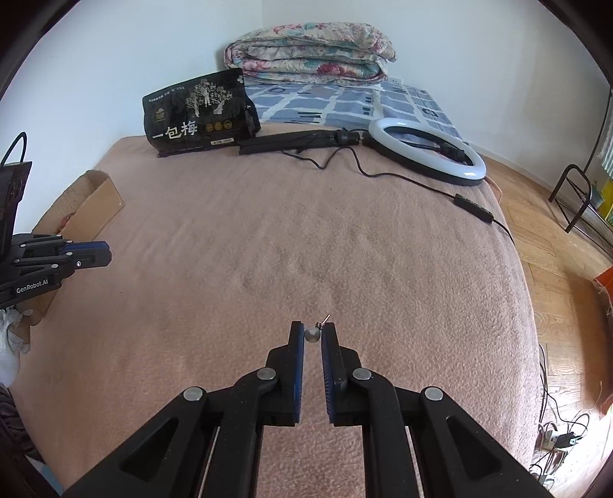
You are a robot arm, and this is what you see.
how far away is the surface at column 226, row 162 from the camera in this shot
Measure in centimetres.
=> Maybe 34.9 centimetres.
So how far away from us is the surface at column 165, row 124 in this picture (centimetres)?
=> Maybe 33.9 centimetres.
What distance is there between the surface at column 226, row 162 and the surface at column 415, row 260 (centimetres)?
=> approx 32.2 centimetres
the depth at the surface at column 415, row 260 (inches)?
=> It's roughly 8.9 inches from the lens.
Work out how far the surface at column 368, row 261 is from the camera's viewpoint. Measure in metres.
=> Estimated at 0.228 metres.
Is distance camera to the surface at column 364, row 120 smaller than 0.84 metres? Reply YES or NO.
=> YES
